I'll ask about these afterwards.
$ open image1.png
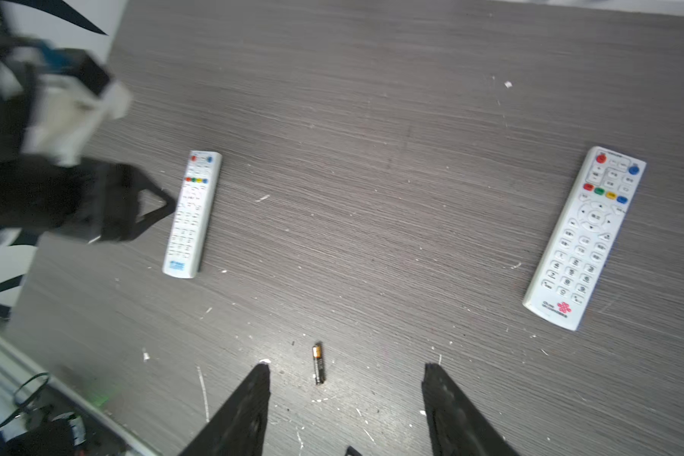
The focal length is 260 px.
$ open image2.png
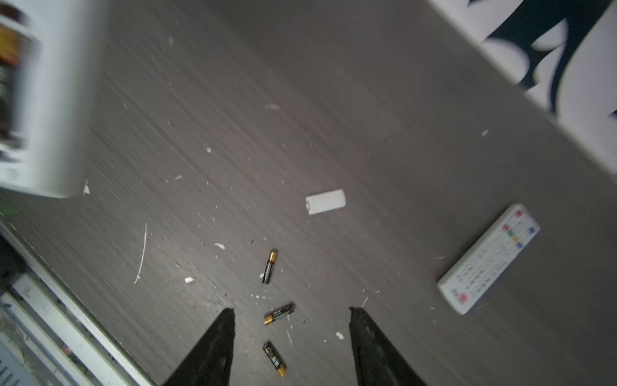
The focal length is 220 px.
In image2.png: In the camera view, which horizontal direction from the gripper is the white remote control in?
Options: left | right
right
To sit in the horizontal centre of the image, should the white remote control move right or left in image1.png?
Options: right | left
left
